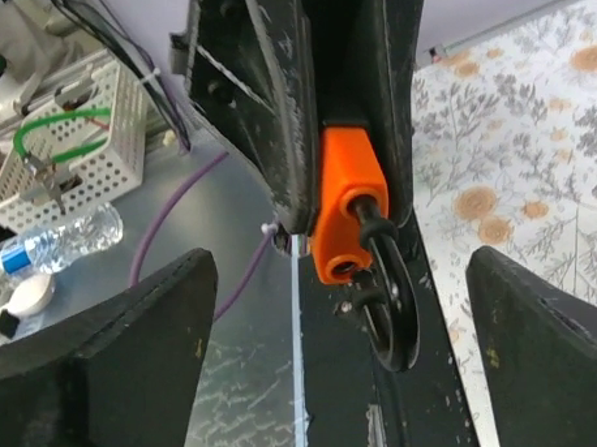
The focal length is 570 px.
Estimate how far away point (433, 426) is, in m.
0.38
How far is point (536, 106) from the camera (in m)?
0.57
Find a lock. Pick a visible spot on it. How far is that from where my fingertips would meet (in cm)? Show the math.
Where the fingertips would meet: pixel (341, 259), depth ~ 14.9 cm
Lock: pixel (347, 196), depth ~ 15.0 cm
Forward = object depth - fingertip depth = 15.0 - 14.9 = 0.1 cm
Right of the fingertips ~ 0.2 cm
Down from the fingertips ~ -1.7 cm
Straight-line distance = sqrt(forward**2 + right**2 + down**2) = sqrt(0.1**2 + 0.2**2 + (-1.7)**2) = 1.7 cm
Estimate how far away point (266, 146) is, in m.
0.18
